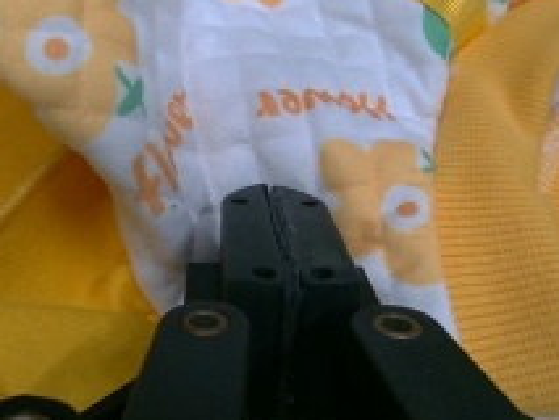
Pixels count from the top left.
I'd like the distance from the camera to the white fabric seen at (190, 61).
10.7 centimeters

